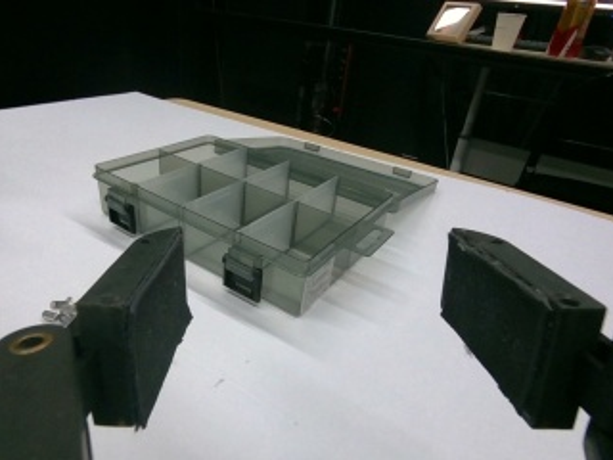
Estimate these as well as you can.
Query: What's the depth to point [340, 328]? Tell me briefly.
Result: Estimated at 0.8 feet.
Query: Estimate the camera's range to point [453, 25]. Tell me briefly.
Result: 4.1 feet from the camera.
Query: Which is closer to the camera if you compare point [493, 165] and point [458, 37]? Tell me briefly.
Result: Going with point [458, 37].
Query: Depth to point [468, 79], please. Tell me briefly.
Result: Somewhere near 5.6 feet.
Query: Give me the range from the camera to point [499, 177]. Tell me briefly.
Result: It's about 5.5 feet away.
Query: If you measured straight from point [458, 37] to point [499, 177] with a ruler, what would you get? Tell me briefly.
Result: Close to 2.1 feet.
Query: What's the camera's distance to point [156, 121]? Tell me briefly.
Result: That's 1.8 feet.
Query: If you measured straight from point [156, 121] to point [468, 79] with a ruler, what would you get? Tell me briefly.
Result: They're about 4.9 feet apart.
